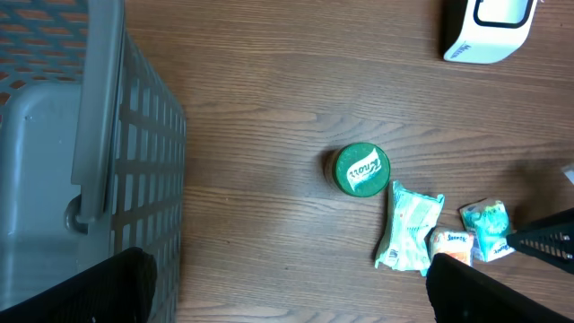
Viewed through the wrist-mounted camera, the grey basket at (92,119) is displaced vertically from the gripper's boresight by 26 mm up.
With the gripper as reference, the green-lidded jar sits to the right.
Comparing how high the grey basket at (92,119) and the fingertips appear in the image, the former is higher.
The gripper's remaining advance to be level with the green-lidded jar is 228 mm.
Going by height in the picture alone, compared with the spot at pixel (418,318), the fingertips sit higher.
